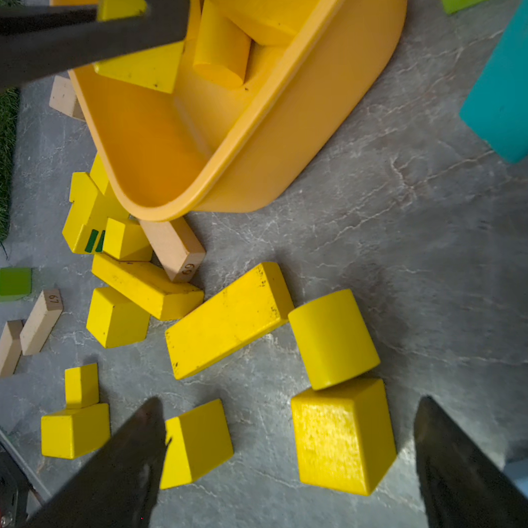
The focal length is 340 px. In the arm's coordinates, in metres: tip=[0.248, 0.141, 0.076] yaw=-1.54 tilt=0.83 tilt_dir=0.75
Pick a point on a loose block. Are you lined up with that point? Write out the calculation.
Loose block: pixel (343, 434)
Where the gripper would land if lowered straight down: (348, 383)
Gap right in the image ~ 0.000 m
Gap up in the image ~ -0.016 m
Image right, in the arm's axes = (cos(yaw), sin(yaw)) = (cos(-1.54), sin(-1.54)) = (0.031, -1.000)
Image up, in the arm's axes = (-sin(yaw), cos(yaw)) = (1.000, 0.031)
Move = gap right * image right + gap up * image up = 0.000 * (0.031, -1.000) + (-0.016) * (1.000, 0.031) = (-0.016, 0.000) m
New position = tip + move = (0.248, 0.141) + (-0.016, 0.000) = (0.232, 0.141) m
Distance to move = sqrt((-0.016)**2 + 0.000**2) = 0.016 m
Lined up (within 0.02 m)? 0.016 < 0.02, so yes
